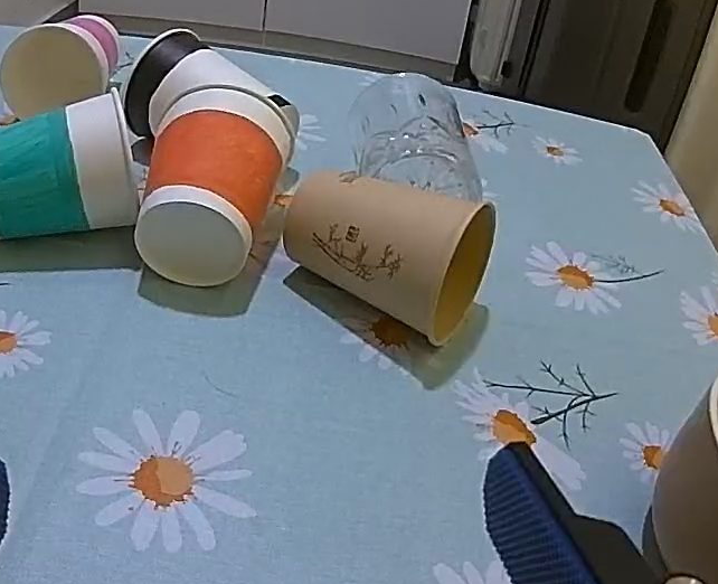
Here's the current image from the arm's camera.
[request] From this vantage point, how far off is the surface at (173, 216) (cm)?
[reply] Approximately 29.9cm.
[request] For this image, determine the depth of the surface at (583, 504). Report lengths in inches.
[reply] It's roughly 10.7in from the lens.
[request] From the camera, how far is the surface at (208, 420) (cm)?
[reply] About 27.2cm.
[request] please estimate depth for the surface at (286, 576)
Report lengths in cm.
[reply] 22.5cm or so.
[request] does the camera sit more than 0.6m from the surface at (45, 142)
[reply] Nope.
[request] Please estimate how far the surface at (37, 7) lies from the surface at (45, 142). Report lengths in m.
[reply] About 1.438m apart.
